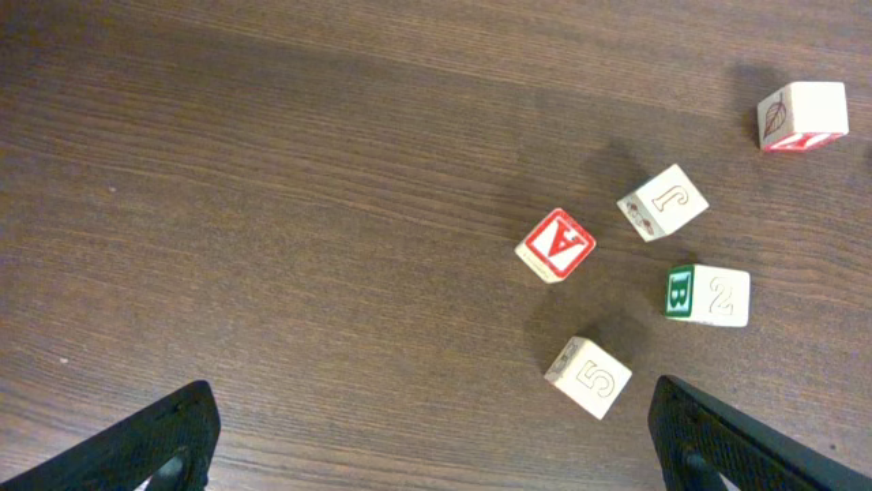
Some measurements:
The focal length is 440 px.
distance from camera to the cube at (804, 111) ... 25.4 cm
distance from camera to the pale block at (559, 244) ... 24.3 cm
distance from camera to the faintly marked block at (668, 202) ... 24.6 cm
